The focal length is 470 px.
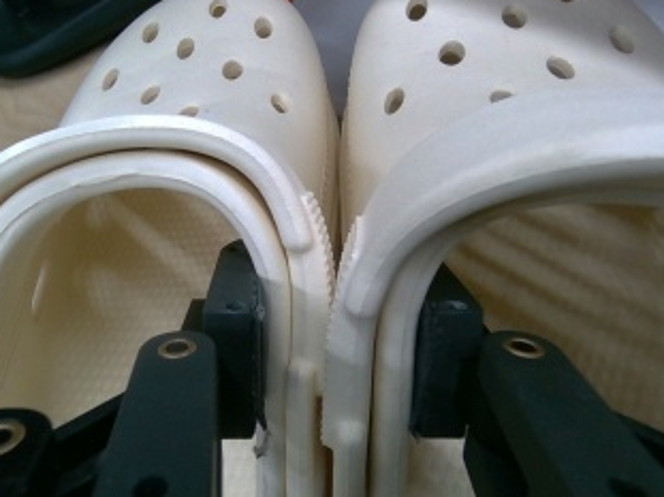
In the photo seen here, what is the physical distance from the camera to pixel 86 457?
6.0cm

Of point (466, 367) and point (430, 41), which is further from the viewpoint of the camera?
point (430, 41)

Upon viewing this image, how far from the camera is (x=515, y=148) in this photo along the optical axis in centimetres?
6.6

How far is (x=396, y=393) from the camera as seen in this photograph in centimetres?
8.1

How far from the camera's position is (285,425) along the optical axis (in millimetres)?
88

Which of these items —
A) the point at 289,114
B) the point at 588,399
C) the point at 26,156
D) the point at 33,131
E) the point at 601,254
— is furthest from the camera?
the point at 33,131

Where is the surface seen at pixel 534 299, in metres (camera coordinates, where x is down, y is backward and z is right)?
(0.016, -0.151, 0.062)

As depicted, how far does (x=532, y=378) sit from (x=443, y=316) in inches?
0.60

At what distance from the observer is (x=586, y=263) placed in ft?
0.48

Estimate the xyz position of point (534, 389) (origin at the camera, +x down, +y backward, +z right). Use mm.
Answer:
(19, -64, 27)

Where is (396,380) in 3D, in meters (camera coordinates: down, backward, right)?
(0.023, -0.080, 0.011)

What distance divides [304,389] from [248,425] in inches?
0.49

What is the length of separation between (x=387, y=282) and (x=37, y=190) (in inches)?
2.71

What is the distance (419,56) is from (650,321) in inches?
3.68

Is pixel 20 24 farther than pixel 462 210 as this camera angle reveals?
Yes

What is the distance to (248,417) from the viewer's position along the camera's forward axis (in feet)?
0.26

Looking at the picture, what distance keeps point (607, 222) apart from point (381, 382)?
9.8cm

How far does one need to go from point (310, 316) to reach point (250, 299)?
13mm

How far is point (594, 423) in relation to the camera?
0.06 metres

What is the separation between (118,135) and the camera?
0.08m

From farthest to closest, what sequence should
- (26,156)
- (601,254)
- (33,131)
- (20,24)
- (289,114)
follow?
(20,24) > (33,131) > (601,254) > (289,114) > (26,156)

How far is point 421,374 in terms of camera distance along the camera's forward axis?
79 mm

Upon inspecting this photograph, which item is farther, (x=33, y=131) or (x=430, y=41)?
(x=33, y=131)
